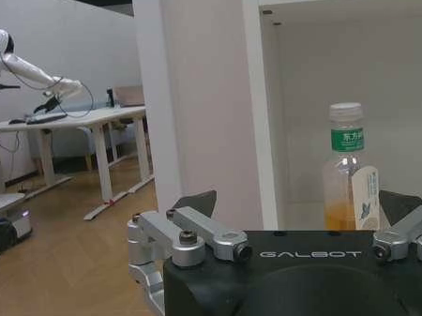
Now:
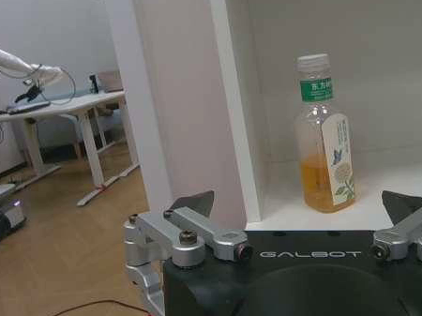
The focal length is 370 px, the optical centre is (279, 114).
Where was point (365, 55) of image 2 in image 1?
[392, 100]
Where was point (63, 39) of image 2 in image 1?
[84, 52]
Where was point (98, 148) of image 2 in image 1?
[109, 162]
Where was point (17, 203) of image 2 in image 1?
[25, 214]
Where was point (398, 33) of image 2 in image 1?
out of view
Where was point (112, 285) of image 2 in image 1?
[113, 307]
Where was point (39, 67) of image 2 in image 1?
[60, 79]
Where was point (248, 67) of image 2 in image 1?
[276, 108]
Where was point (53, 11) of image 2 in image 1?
[78, 25]
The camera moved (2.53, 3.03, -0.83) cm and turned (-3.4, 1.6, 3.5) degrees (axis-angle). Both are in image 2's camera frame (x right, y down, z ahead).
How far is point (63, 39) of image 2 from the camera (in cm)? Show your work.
Match in image 1: (84, 52)
Lens distortion: small
With the camera's turn undone = (84, 52) rotated by (3.4, -1.6, -3.5) degrees = (64, 41)
Parallax in y = 41 - 39 = 2 px, too small to triangulate
Depth by eye ≈ 478.7 cm
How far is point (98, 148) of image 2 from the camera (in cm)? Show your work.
Match in image 1: (109, 162)
Lens distortion: small
With the camera's turn undone = (109, 162) rotated by (3.4, -1.6, -3.5) degrees = (100, 151)
Parallax in y = 151 - 148 = 3 px, too small to triangulate
Depth by eye ≈ 436.9 cm
